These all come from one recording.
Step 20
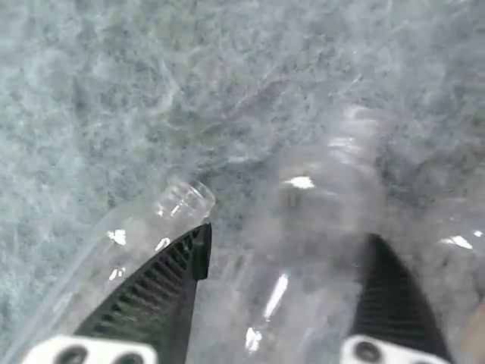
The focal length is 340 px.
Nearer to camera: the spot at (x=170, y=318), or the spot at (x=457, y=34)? the spot at (x=170, y=318)
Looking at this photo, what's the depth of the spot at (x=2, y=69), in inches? 6.3 in
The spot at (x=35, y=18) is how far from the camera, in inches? 6.1 in
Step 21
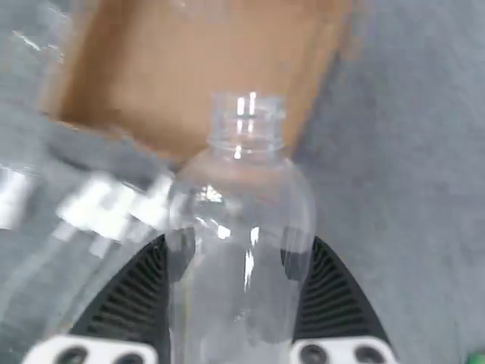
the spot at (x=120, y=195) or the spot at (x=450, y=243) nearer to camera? the spot at (x=120, y=195)
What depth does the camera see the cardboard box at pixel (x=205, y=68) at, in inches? 10.7 in
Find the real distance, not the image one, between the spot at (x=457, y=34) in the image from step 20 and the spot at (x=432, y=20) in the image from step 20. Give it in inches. 0.4 in
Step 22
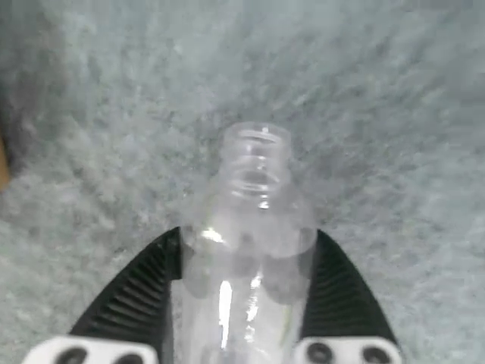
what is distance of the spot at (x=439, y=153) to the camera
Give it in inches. 4.9 in
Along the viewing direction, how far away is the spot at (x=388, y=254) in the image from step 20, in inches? 4.6 in
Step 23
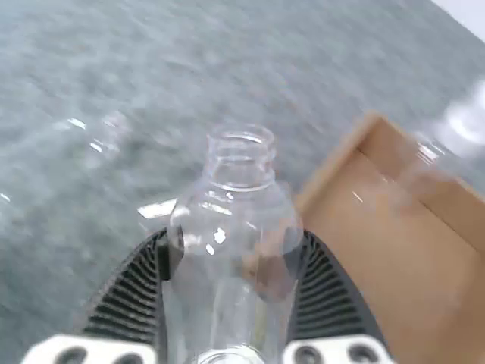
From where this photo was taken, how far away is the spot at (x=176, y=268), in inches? 4.8 in
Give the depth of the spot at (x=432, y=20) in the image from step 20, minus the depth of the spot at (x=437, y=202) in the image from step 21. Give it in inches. -6.8 in
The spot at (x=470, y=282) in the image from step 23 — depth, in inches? 11.2 in
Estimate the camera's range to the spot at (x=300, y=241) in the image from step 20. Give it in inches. 5.5 in
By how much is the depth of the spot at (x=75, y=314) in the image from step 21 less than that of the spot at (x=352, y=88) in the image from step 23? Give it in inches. 2.6 in
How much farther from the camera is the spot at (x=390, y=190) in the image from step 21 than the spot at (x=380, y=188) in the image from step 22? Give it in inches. 6.5 in
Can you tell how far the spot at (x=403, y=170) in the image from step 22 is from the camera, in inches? 5.0 in
